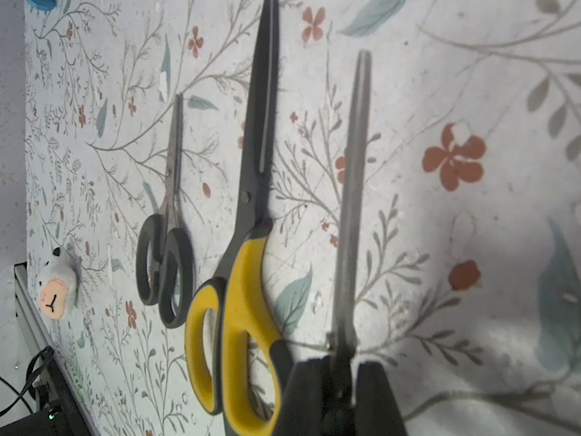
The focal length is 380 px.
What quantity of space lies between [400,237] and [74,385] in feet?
1.375

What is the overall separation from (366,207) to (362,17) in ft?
0.185

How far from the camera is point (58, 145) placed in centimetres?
40.0

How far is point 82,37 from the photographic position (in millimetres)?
319

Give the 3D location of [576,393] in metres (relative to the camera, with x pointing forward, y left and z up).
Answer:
(0.081, -0.064, -0.037)

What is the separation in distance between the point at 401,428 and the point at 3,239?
27.89 inches

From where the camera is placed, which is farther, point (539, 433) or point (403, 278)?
point (403, 278)

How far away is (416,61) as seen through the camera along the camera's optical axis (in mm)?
99

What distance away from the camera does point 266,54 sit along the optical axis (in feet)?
0.469

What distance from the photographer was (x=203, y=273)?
20.4 cm

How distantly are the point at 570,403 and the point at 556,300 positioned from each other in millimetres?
22

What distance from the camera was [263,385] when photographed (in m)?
0.173

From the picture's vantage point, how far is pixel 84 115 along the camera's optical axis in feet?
1.089

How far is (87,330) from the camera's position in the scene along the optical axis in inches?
14.67

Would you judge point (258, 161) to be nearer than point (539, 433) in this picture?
No

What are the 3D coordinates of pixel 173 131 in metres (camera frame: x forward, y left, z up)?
(0.210, 0.062, 0.045)

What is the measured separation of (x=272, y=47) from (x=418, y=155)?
7.3 cm

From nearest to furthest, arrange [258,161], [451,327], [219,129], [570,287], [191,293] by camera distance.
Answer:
[570,287], [451,327], [258,161], [219,129], [191,293]

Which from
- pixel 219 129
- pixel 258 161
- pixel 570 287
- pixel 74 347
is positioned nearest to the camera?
pixel 570 287

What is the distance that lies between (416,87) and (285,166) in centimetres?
6.2

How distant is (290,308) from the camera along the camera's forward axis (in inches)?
6.08

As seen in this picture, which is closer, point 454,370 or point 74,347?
point 454,370

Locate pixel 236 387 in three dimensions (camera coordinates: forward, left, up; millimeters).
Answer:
(174, 22, -66)
